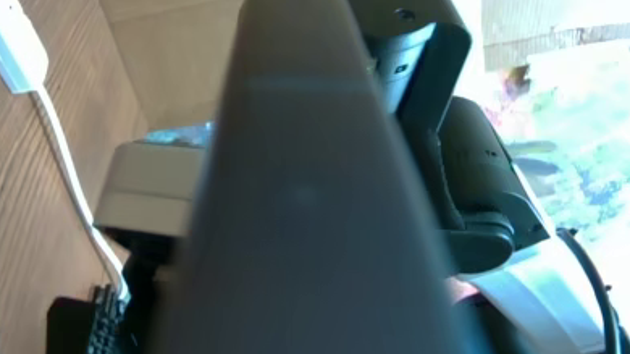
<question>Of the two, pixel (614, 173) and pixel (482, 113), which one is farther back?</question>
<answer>Pixel (614, 173) is the more distant one.</answer>
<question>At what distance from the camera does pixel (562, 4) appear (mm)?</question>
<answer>903 mm.</answer>
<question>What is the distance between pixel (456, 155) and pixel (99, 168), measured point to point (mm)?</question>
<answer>Around 515 mm, point to point.</answer>
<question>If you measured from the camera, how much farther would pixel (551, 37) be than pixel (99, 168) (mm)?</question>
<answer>Approximately 303 mm.</answer>
